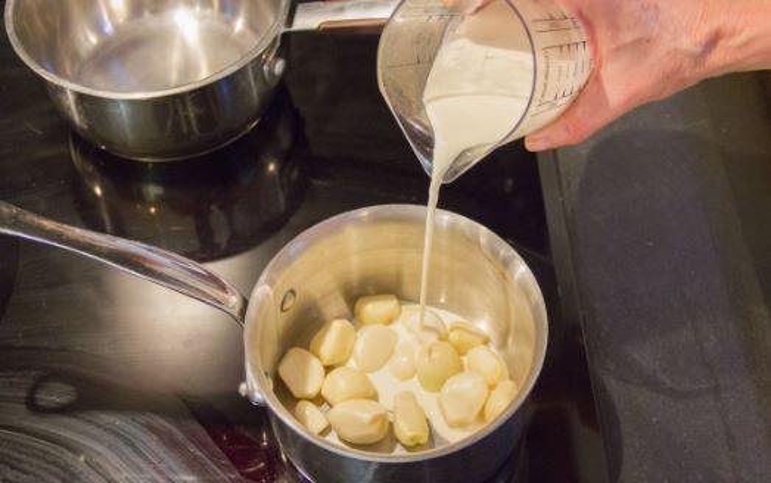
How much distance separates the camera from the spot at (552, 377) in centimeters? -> 70.5
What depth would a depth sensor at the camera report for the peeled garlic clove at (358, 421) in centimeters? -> 65.8
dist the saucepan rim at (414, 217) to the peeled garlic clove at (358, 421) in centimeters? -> 10.9
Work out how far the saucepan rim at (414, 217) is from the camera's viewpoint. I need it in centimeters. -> 69.2
